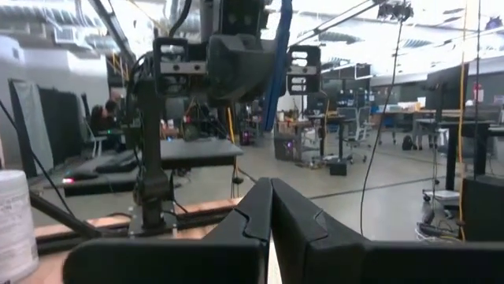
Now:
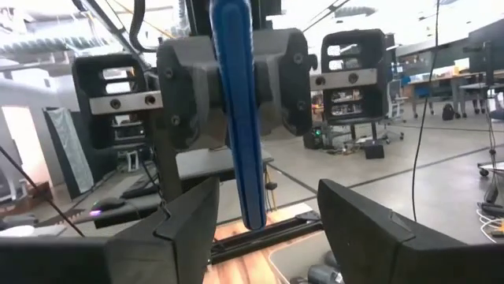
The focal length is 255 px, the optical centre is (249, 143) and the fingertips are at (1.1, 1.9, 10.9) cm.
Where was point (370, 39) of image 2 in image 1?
[312, 49]
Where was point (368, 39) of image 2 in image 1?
[311, 49]
